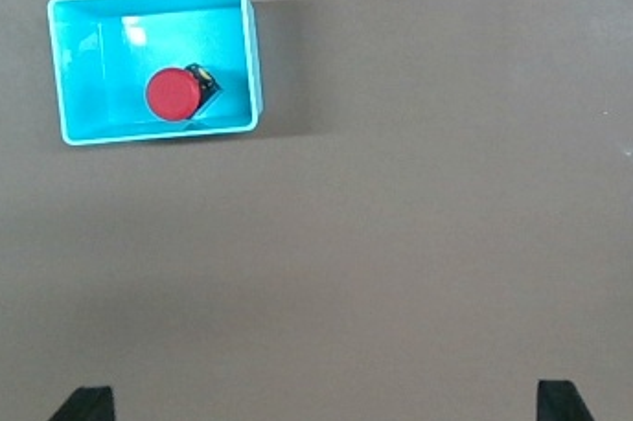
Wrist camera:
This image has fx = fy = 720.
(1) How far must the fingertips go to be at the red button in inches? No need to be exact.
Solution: 15 inches
